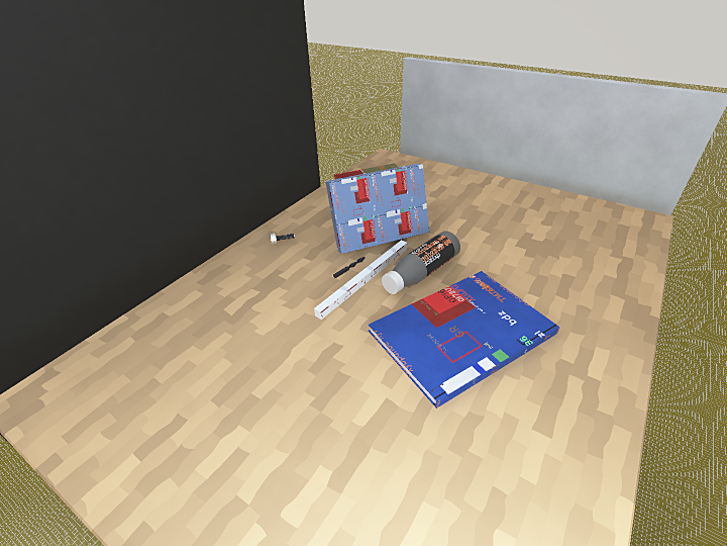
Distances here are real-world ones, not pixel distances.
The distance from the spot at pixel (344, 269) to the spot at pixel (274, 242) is 5.5 inches.
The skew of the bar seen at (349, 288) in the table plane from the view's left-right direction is 51°.
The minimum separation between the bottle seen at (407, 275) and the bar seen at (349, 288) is 1.1 inches.
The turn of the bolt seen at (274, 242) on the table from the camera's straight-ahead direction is 76°.
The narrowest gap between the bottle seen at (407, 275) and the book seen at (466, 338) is 1.0 inches.
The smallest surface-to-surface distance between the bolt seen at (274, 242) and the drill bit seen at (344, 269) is 4.6 inches.
